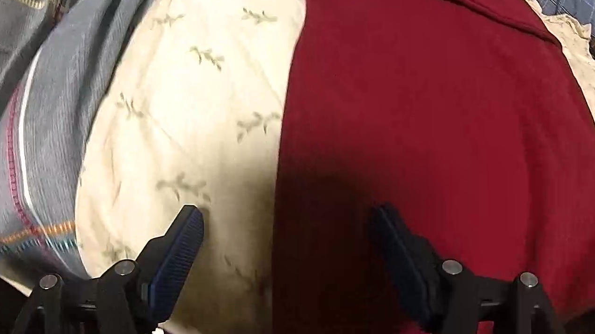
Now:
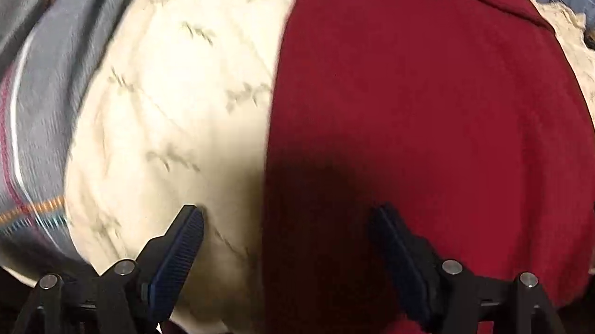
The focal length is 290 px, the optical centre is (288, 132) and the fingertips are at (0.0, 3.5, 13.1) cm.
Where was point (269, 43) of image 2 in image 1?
[279, 71]
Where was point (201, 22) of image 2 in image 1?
[210, 46]
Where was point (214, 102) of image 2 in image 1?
[224, 130]
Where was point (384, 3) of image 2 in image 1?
[392, 23]
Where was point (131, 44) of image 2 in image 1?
[139, 67]
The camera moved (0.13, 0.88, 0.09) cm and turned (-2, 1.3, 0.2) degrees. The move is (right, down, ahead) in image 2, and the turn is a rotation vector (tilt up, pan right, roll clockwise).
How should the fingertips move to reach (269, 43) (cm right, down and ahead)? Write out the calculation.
Match in image 1: (279, 71)
Lens distortion: too large to triangulate
Estimated depth ≈ 15.6 cm
Right of the camera ≈ -1.1 cm
Down from the camera ≈ -5.0 cm
Offset = (right, down, depth) - fingertips = (-1.1, -5.0, 15.6) - (0.0, 3.5, 13.1) = (-1.1, -8.5, 2.5) cm
Between the fingers? no
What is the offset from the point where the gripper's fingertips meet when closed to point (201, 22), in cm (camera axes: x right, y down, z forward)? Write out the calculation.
Match in image 1: (210, 46)
Lens distortion: too large to triangulate
Estimated depth ≈ 15.9 cm
Right of the camera ≈ -5.2 cm
Down from the camera ≈ -6.6 cm
Offset = (right, down, depth) - fingertips = (-5.2, -6.6, 15.9) - (0.0, 3.5, 13.1) = (-5.2, -10.1, 2.8) cm
Between the fingers? no
